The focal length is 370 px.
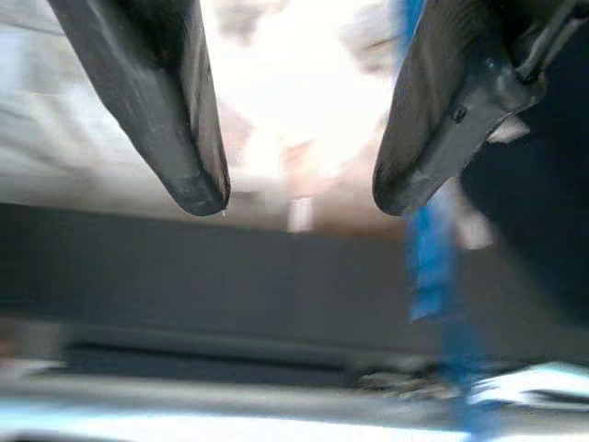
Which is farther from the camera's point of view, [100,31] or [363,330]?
[363,330]

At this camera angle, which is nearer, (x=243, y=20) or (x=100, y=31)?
(x=100, y=31)

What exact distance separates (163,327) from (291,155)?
585 mm

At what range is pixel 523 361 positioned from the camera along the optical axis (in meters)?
0.843

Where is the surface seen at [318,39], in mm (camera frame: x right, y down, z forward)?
(60, -424, 826)

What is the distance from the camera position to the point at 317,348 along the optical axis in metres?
0.843

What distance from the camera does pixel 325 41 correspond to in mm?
830

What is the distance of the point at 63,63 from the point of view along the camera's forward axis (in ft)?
2.963

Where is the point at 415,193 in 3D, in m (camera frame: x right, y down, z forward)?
(0.028, -0.008, 0.084)

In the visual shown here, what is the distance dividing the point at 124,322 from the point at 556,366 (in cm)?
99.4

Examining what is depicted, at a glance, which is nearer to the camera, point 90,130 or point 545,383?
point 545,383

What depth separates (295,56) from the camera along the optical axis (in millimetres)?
857

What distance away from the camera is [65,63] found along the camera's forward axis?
2.961 ft

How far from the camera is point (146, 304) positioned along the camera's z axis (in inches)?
34.83

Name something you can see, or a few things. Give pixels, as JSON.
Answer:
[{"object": "blue hanger", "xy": [433, 267]}]

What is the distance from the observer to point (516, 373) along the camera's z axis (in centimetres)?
84.9

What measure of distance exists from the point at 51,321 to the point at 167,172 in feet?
3.150

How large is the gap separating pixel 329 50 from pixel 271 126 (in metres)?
0.258
